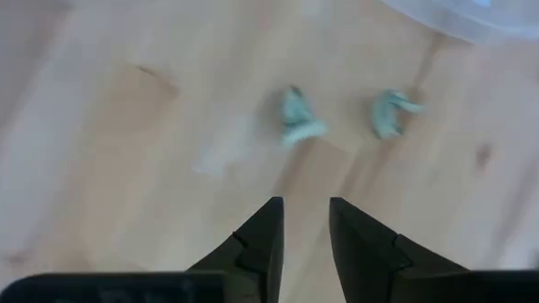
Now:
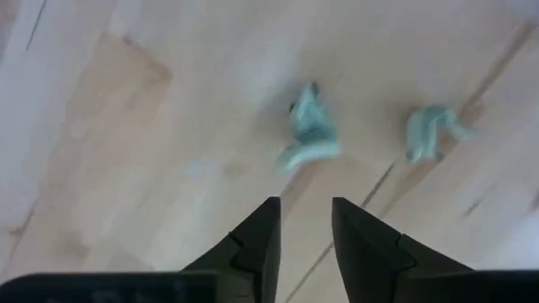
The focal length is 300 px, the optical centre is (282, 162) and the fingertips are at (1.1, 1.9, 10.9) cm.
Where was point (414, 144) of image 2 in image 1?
[379, 125]
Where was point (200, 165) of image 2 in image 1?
[204, 166]
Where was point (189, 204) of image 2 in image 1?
[194, 206]
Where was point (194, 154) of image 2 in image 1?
[199, 157]
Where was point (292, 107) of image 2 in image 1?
[281, 105]
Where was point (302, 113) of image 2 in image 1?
[288, 108]
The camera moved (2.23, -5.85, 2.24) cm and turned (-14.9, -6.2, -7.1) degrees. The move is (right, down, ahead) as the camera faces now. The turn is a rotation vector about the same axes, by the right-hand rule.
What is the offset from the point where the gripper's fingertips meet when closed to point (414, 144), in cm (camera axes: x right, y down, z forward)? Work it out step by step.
Match in image 1: (379, 125)
Lens distortion: small
Without the rotation = (379, 125) rotated by (14.9, 6.2, 7.1) degrees = (434, 54)
Disparity in y = 54 - 144 = -90 px
Pixels from centre = 54 - 162 = -108 px
Depth = (focal length · move down - pixels from centre · move ahead) / disparity = (300 · (-5.85) - (-108) · 2.24) / (-90) = (-1755 - (-241.92)) / (-90) = -1513.08 / (-90) = 16.8 cm
Right of the camera = (x - centre x) · depth / focal length = (414 - 282) · 16.8 / 300 = 7.4 cm
Down from the camera = (y - centre y) · depth / focal length = (144 - 162) · 16.8 / 300 = -1.0 cm
Offset = (right, down, depth) - fingertips = (7.4, -1.0, 16.8) - (1.1, 1.9, 10.9) = (6.3, -2.9, 5.9) cm
Between the fingers? no
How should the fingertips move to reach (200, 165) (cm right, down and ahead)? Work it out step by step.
Match in image 1: (204, 166)
Lens distortion: small
Without the rotation = (204, 166) rotated by (14.9, 6.2, 7.1) degrees = (241, 79)
Disparity in y = 79 - 165 = -86 px
Pixels from centre = 79 - 162 = -83 px
Depth = (focal length · move down - pixels from centre · move ahead) / disparity = (300 · (-5.85) - (-83) · 2.24) / (-86) = (-1755 - (-185.92)) / (-86) = -1569.08 / (-86) = 18.2 cm
Right of the camera = (x - centre x) · depth / focal length = (200 - 282) · 18.2 / 300 = -5.0 cm
Down from the camera = (y - centre y) · depth / focal length = (165 - 162) · 18.2 / 300 = 0.2 cm
Offset = (right, down, depth) - fingertips = (-5.0, 0.2, 18.2) - (1.1, 1.9, 10.9) = (-6.1, -1.7, 7.3) cm
Between the fingers? no
